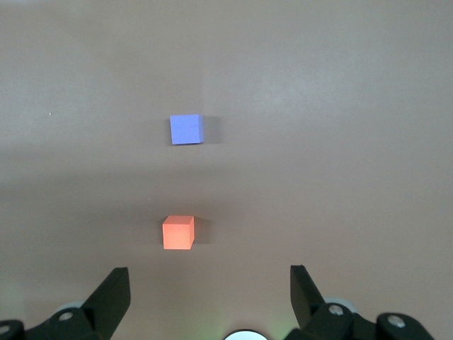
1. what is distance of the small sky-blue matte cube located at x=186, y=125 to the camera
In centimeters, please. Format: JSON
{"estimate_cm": 57.4}
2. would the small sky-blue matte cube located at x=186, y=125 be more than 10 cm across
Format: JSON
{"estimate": false}
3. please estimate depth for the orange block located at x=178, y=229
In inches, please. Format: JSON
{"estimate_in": 24.3}
